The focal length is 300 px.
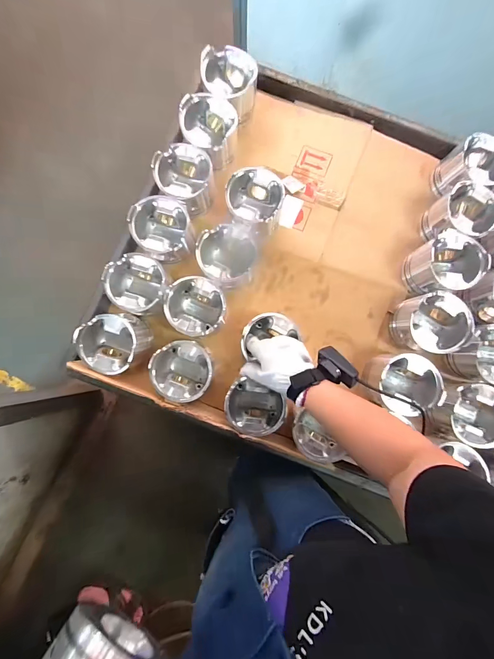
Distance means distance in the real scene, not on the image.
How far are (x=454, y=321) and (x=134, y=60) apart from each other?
1.45m

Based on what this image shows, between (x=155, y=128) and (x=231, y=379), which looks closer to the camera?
(x=231, y=379)

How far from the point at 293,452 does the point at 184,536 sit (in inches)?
45.12

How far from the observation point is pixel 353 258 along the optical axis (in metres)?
0.65

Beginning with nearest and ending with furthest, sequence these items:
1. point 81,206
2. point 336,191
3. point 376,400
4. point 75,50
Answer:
1. point 376,400
2. point 336,191
3. point 75,50
4. point 81,206

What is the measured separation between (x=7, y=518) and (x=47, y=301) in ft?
2.61

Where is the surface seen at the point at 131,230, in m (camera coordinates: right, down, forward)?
(-0.218, -0.186, 0.575)

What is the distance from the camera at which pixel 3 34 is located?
3.057 feet

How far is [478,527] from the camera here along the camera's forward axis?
10.39 inches

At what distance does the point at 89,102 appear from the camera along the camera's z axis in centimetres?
117.8

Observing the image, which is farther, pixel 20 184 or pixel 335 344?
pixel 20 184

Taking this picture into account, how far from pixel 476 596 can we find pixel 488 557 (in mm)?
35

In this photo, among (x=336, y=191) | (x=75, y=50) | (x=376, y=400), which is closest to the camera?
(x=376, y=400)

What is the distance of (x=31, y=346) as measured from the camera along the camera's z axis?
1262 millimetres

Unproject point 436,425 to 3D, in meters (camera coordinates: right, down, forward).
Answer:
(0.374, 0.190, 0.603)

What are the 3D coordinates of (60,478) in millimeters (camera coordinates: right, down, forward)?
(-768, 614, 1251)

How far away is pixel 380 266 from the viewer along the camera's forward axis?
648mm

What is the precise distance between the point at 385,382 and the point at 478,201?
40.7cm

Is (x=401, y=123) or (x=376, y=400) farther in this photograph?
(x=401, y=123)

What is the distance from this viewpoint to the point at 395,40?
1.12 m

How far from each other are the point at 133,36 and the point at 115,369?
130.5cm

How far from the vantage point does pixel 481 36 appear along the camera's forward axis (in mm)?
1122

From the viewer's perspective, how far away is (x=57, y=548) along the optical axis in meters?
1.26
